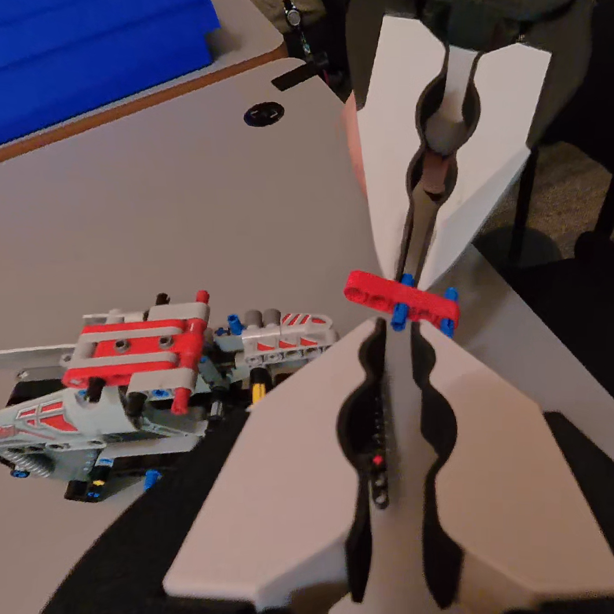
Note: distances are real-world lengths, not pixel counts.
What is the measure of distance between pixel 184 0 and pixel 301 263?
28.4 centimetres

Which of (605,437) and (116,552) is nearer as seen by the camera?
(116,552)

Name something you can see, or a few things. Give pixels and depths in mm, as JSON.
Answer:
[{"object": "short red beam", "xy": [401, 296], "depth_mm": 150}, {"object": "grey table", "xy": [85, 209], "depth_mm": 411}]

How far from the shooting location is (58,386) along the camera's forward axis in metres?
0.23

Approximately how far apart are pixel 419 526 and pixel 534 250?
3.774 ft

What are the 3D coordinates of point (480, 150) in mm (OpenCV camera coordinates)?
(61, -53, 161)

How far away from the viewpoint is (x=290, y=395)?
4.06 inches

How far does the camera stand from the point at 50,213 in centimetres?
41.8

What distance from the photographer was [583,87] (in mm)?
272

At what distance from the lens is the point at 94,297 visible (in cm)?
34.9

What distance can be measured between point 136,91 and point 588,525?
21.03 inches

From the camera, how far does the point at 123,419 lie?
0.615ft

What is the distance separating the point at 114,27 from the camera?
1.522 feet

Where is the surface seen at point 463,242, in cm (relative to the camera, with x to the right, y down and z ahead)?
(5.5, -2.2, 15.8)

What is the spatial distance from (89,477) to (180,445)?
0.05 m

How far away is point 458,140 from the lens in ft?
0.69
